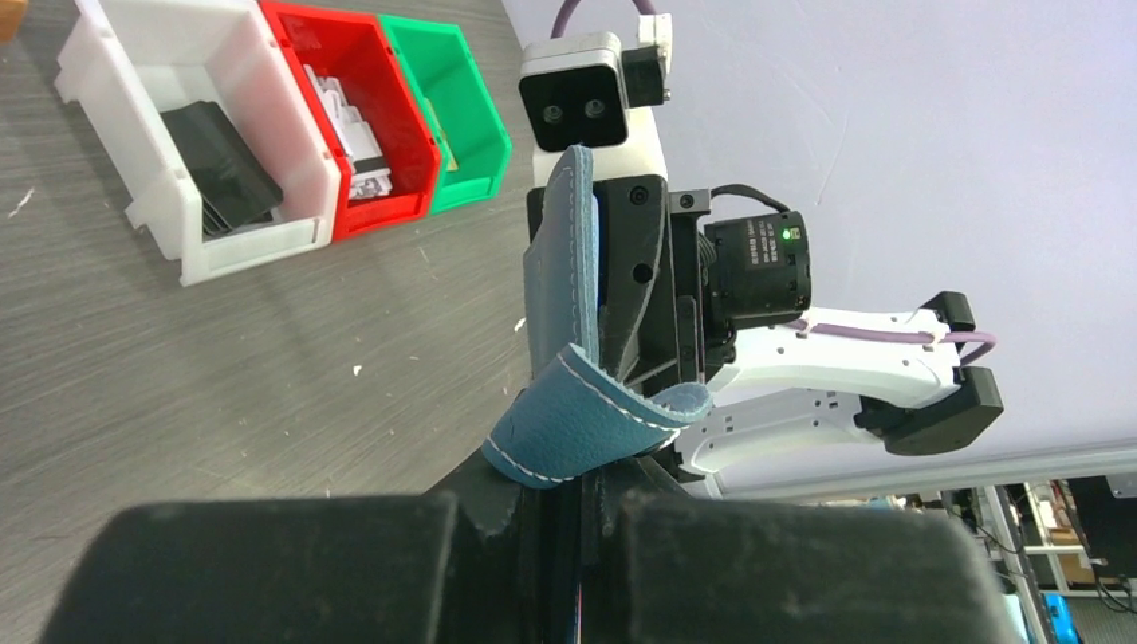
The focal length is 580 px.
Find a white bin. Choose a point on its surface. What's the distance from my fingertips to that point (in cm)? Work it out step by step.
Where the fingertips would meet: pixel (558, 395), depth ≈ 14.9 cm
White bin: pixel (160, 54), depth ≈ 42.2 cm
Forward = object depth - fingertip depth = 42.2 - 14.9 = 27.3 cm
Right of the fingertips ≈ -29.8 cm
Down from the fingertips ≈ -21.8 cm
Total distance = √(forward² + right² + down²) = √(27.3² + (-29.8)² + (-21.8)²) = 45.9 cm
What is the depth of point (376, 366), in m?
0.52
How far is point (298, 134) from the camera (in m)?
0.44
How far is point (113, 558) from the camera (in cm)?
3.2
